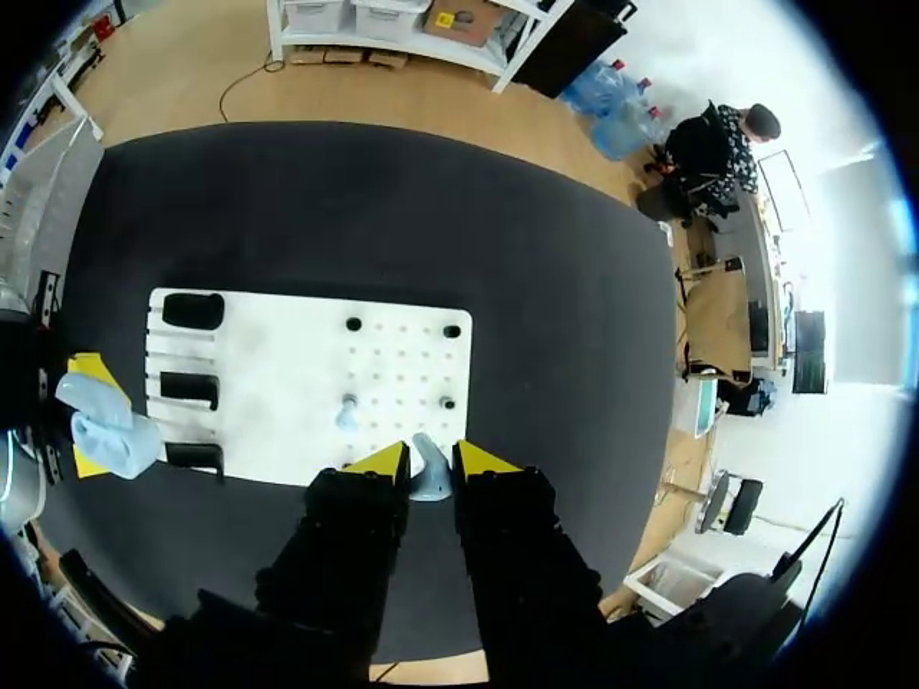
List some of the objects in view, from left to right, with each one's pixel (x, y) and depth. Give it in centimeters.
- white pegboard: [309, 385]; 22.0 cm
- blue water bottle: [621, 135]; 117.0 cm
- black trash can: [664, 201]; 126.7 cm

